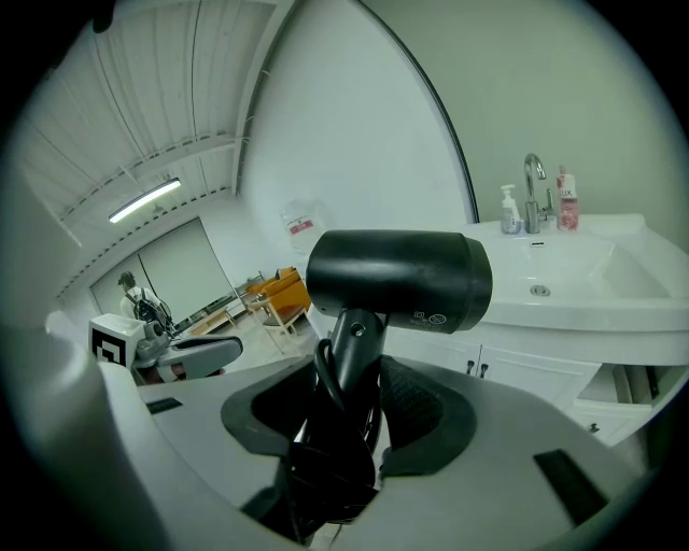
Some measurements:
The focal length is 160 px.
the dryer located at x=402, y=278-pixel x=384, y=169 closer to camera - the dryer located at x=402, y=278
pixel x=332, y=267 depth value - 11.1cm
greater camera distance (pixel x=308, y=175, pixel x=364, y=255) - pixel x=308, y=175
